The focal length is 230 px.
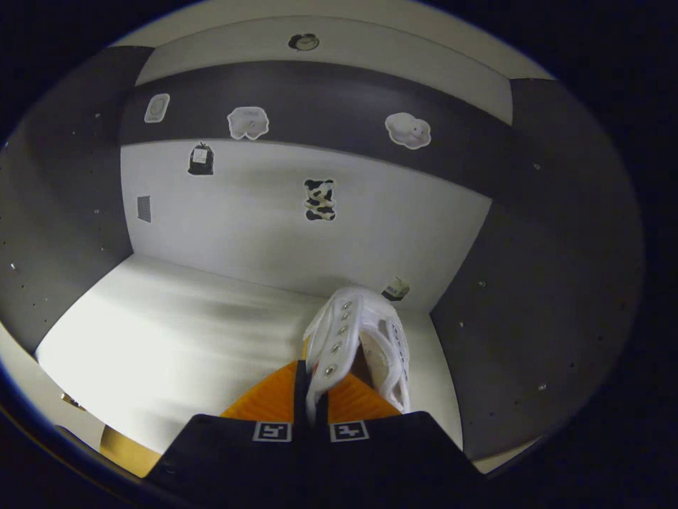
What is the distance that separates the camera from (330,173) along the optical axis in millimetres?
222

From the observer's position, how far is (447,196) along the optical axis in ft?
0.762

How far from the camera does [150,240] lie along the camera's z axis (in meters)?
0.254

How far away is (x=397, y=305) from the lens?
31.7 centimetres

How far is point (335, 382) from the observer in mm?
100

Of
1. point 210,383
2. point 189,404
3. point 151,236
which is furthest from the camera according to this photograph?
point 151,236

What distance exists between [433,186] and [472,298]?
0.152m

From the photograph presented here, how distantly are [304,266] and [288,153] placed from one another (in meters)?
0.154

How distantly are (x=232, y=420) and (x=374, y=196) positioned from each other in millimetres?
241

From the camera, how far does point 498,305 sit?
18.6 cm

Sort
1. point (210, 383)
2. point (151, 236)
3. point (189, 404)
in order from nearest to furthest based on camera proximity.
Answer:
point (189, 404) < point (210, 383) < point (151, 236)

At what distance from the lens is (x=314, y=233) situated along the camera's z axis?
25.8 cm

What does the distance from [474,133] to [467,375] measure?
0.300 m

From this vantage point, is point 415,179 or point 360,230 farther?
point 360,230

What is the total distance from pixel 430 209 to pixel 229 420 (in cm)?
26.9

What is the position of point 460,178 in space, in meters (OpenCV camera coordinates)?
(0.142, -0.097, 0.220)

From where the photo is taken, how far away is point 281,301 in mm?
280

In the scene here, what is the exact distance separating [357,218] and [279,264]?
117 millimetres

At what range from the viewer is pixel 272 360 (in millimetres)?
197

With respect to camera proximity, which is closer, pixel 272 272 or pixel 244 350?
pixel 244 350

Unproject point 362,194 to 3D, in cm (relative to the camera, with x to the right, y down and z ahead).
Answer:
(2.7, -7.3, 23.4)

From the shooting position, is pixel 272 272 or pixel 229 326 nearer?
pixel 229 326

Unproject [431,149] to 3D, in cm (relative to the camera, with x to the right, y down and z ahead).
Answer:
(10.2, -12.6, 20.5)
